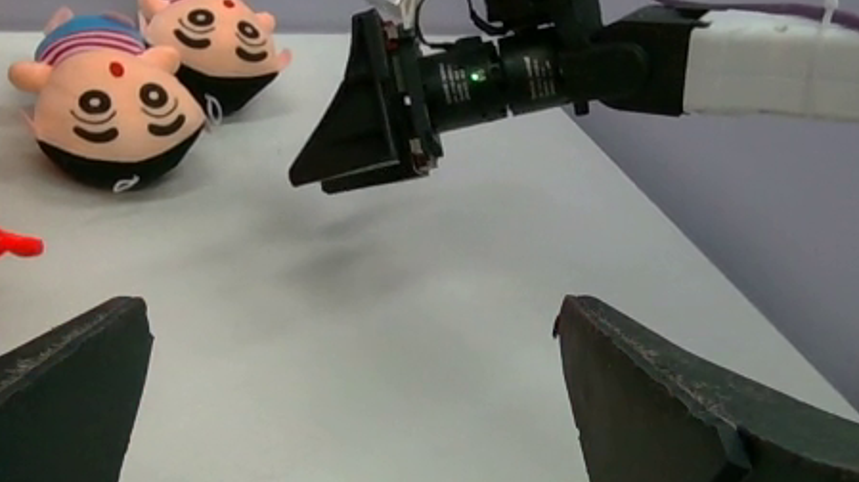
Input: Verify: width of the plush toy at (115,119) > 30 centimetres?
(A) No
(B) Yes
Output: (A) No
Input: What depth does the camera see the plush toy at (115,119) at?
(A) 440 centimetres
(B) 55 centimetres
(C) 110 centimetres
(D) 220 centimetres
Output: (B) 55 centimetres
